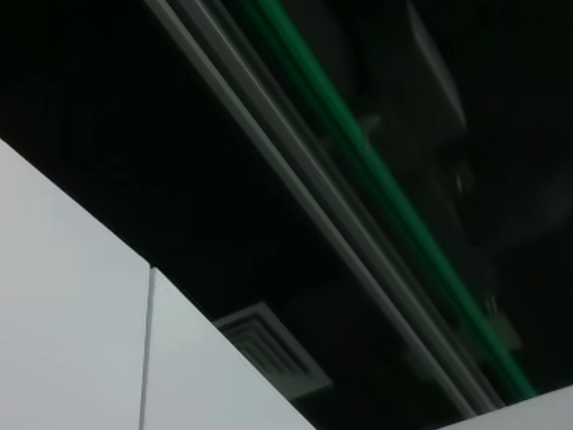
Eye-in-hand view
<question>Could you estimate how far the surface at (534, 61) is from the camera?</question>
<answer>Close to 3.07 metres.</answer>
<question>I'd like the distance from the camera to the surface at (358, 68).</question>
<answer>3.00 metres or so.</answer>
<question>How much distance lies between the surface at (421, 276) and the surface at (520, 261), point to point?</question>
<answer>Approximately 0.69 metres.</answer>
